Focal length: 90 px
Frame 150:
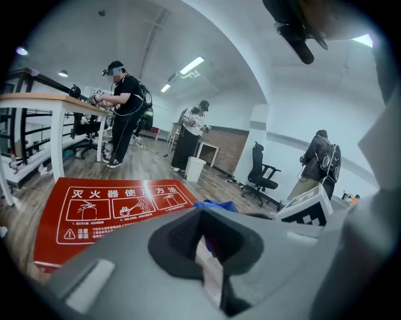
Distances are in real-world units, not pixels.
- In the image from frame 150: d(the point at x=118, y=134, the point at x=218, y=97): 334 centimeters
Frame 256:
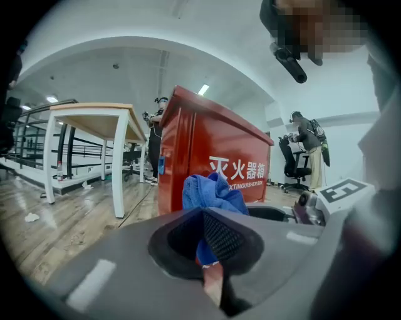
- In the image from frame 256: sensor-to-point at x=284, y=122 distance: 168 centimeters
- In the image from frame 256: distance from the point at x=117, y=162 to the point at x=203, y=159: 59 centimeters
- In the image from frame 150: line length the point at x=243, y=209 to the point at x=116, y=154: 198 centimeters
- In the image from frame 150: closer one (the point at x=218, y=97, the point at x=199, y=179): The point at x=199, y=179
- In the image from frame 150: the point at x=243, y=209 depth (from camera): 120 centimeters
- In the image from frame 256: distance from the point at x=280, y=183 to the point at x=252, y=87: 217 centimeters
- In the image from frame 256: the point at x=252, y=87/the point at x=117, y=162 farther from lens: The point at x=252, y=87
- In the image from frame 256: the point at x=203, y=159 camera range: 15 centimeters
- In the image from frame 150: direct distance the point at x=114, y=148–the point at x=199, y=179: 149 centimeters
